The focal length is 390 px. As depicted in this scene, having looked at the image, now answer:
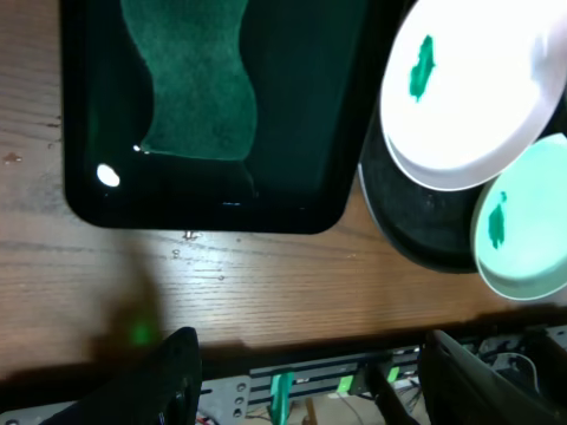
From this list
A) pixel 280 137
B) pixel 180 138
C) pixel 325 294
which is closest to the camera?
pixel 180 138

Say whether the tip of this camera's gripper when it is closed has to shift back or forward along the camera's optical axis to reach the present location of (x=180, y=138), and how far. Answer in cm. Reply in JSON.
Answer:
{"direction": "forward", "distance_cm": 15.0}

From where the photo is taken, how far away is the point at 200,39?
0.736ft

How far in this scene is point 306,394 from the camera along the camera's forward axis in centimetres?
41.7

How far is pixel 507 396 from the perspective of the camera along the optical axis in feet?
0.195

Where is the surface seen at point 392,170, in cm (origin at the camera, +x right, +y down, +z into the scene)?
(9.7, -3.7, 33.3)

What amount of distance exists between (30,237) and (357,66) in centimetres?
26.0

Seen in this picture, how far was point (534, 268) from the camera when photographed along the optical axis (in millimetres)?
420

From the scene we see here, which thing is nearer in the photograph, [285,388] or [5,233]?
[5,233]

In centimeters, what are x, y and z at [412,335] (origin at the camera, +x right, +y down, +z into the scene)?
(15.9, 15.1, 45.8)

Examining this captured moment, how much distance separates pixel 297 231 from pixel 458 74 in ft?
0.617

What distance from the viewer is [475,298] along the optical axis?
1.516ft

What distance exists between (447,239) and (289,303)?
0.177 m

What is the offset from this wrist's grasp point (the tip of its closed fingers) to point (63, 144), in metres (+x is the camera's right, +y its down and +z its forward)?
(-0.130, -0.072, 0.131)

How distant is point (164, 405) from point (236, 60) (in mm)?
206

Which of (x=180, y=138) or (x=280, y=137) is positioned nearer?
(x=180, y=138)

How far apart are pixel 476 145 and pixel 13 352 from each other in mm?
426

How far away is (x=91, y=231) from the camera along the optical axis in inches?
11.30

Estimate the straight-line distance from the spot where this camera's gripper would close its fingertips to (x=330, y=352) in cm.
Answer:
34.2

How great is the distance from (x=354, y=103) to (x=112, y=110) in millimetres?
164

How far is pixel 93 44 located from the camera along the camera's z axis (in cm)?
23.1

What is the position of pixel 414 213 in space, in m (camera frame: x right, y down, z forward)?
(0.127, 0.001, 0.363)

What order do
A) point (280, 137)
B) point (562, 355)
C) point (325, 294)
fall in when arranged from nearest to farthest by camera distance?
point (280, 137) < point (325, 294) < point (562, 355)

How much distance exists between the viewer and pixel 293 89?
0.276 m

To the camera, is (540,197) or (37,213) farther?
(540,197)

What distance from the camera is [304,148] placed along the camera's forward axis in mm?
298

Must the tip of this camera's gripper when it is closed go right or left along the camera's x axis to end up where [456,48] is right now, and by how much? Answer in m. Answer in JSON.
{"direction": "right", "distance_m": 0.133}
